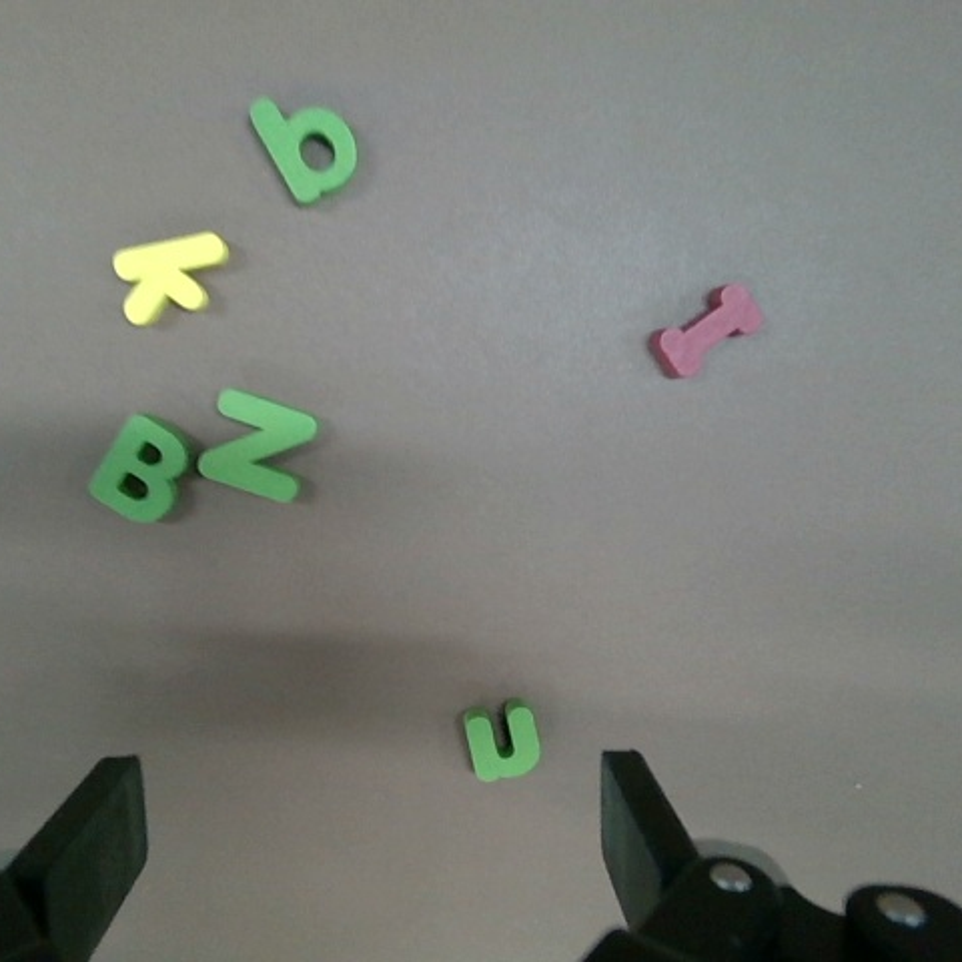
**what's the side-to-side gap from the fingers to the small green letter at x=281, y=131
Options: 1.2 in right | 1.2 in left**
1.2 in left

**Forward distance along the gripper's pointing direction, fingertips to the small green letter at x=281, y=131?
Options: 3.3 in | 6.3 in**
3.3 in

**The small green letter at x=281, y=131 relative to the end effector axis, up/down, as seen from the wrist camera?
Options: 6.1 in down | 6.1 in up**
6.1 in up

